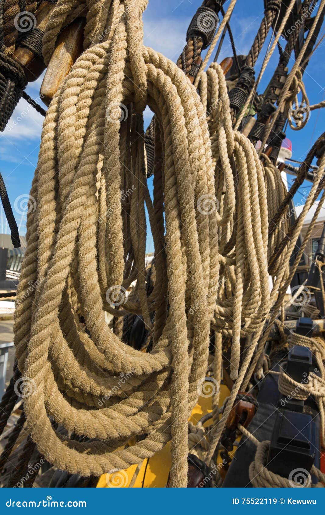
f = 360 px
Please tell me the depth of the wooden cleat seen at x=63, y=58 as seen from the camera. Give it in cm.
66.9 centimetres.
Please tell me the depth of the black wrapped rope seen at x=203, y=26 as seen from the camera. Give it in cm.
112.8 centimetres.
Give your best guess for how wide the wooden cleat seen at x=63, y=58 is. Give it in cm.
4.2 centimetres.
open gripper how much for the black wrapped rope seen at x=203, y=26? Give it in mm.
82 millimetres.
